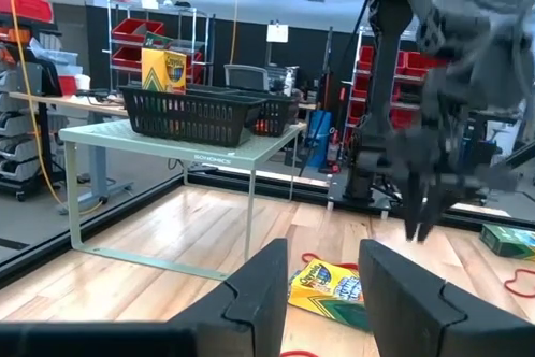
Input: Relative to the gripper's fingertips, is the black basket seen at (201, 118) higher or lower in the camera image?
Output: The black basket seen at (201, 118) is higher in the camera image.
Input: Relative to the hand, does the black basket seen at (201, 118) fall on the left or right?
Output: My answer: left.
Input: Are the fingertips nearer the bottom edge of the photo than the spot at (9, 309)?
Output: No.
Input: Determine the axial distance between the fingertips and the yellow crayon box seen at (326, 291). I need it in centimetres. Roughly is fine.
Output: The yellow crayon box seen at (326, 291): 22 centimetres.
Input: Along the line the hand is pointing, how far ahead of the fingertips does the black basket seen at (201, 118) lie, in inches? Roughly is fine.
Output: Close to 12 inches.
